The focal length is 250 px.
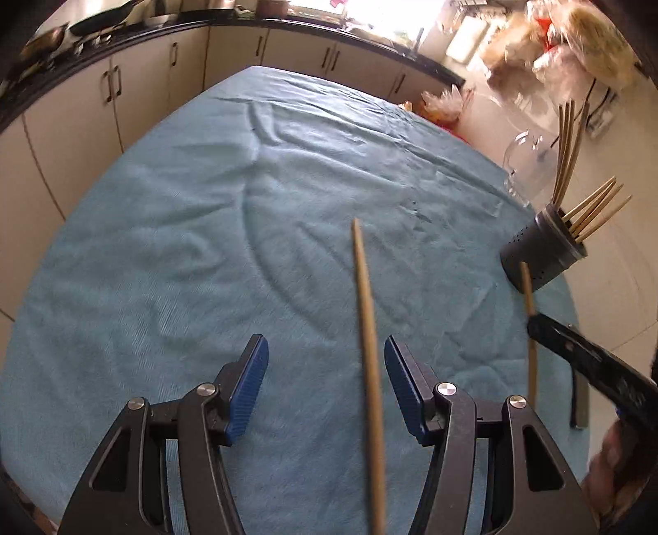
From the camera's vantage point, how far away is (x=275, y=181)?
202mm

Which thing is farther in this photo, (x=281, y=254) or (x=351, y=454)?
(x=281, y=254)

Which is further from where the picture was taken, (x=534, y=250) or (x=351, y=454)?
(x=534, y=250)

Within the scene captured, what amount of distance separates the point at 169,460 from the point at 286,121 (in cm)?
33.5

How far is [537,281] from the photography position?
22.2 centimetres

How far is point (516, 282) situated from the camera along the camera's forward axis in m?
0.240

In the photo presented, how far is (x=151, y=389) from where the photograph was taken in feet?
0.324

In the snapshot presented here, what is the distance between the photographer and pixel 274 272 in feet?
0.522

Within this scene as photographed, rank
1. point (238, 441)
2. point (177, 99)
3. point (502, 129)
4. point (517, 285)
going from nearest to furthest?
point (238, 441) < point (517, 285) < point (502, 129) < point (177, 99)

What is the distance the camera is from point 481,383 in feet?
0.532

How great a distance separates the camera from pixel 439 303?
19.0 centimetres

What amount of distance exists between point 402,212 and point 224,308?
0.597ft

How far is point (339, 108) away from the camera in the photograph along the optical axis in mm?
335

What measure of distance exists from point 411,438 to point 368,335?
0.074m

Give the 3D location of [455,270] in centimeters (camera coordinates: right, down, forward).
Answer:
(12.2, -0.4, 21.7)

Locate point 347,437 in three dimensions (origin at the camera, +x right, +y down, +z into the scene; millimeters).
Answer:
(11, 90, 119)

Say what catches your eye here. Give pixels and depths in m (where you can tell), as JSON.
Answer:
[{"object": "clear glass pitcher", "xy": [531, 165]}, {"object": "blue cloth", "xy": [206, 247], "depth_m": 0.152}, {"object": "holder", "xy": [543, 255], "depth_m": 0.201}, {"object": "pale wooden chopstick", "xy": [364, 313], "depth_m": 0.161}]

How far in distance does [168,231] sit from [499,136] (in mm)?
1071
